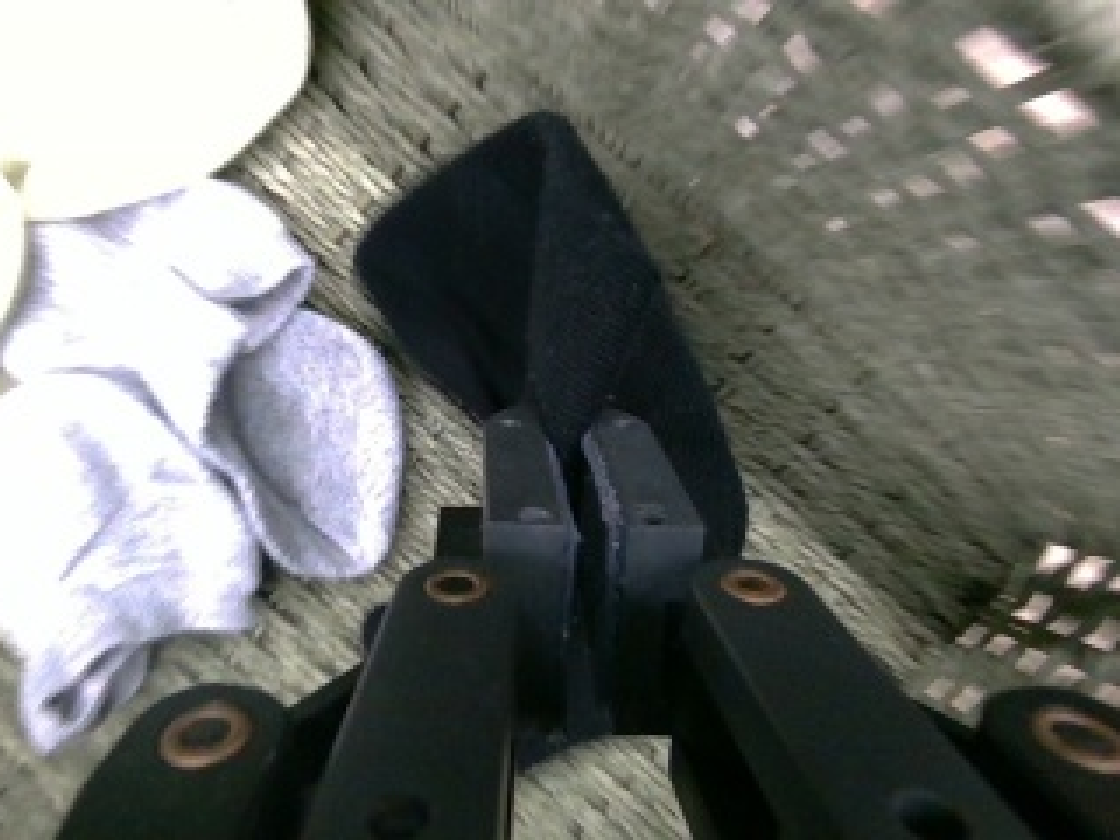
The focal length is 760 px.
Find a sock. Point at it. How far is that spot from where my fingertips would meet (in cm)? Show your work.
Where the fingertips would meet: at (551, 478), depth: about 11.2 cm
Sock: at (197, 414), depth: about 14.8 cm
Ahead = object depth - fingertip depth = 14.8 - 11.2 = 3.6 cm
Right of the fingertips: about -6.6 cm
Down from the fingertips: about -1.0 cm
Straight-line distance = sqrt(ahead^2 + right^2 + down^2) = sqrt(3.6^2 + (-6.6)^2 + (-1.0)^2) = 7.6 cm
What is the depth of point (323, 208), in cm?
19.3
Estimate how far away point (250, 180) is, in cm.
19.4
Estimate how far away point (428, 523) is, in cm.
19.9
